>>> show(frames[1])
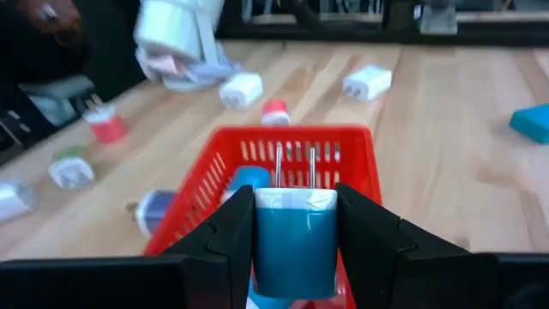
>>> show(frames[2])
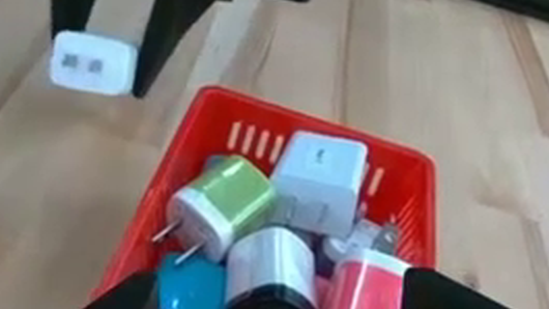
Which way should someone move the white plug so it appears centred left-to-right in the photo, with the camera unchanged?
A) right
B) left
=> A) right
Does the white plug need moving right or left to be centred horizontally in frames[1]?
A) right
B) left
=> B) left
